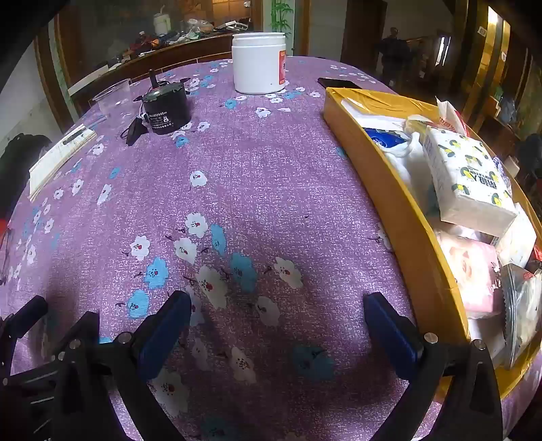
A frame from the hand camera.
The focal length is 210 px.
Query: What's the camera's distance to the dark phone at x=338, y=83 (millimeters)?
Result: 318 millimeters
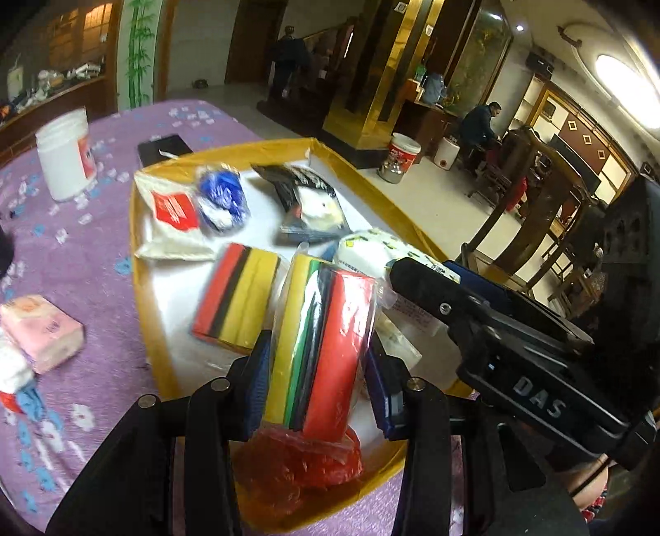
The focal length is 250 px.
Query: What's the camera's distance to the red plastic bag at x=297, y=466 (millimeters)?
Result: 95 millimeters
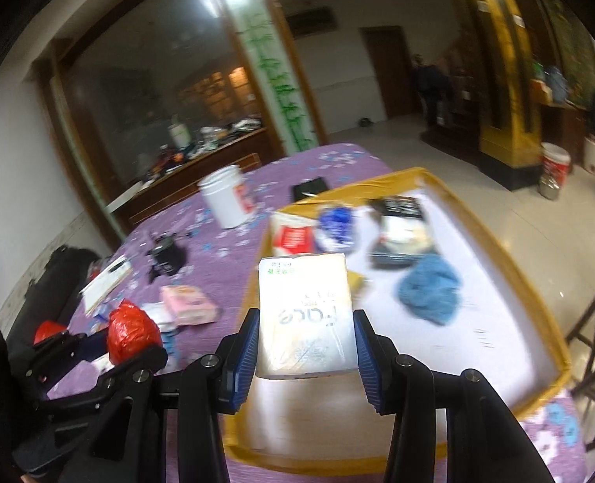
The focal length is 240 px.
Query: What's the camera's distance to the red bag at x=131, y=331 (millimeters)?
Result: 102 millimeters
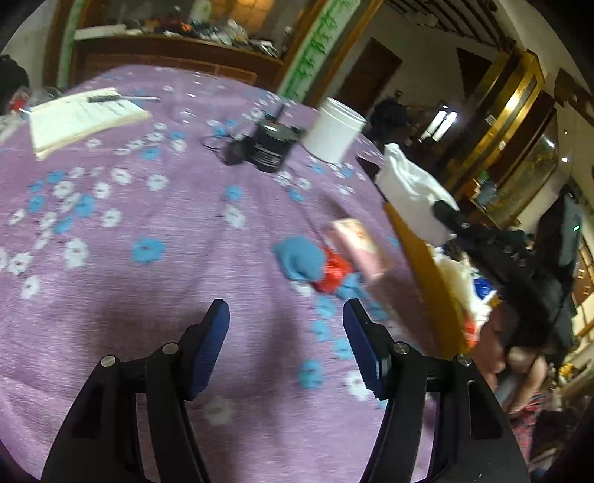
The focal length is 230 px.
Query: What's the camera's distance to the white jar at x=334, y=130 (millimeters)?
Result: 357 millimeters
